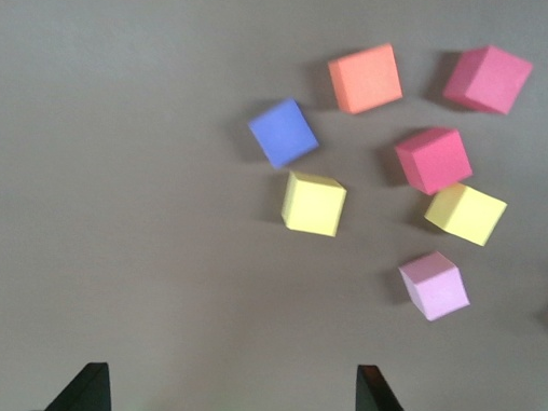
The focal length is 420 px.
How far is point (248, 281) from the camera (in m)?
0.614
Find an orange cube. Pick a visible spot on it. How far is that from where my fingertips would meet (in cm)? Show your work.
Where the fingertips would meet: pixel (232, 388), depth ≈ 16.4 cm
Orange cube: pixel (364, 78), depth ≈ 47.6 cm
Forward = object depth − fingertip depth = 47.6 − 16.4 = 31.2 cm
Right of the fingertips ≈ 13.0 cm
Down from the fingertips ≈ -23.6 cm
Total distance = √(forward² + right² + down²) = √(31.2² + 13.0² + (-23.6)²) = 41.2 cm
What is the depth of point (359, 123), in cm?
55.1
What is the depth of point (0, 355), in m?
0.636
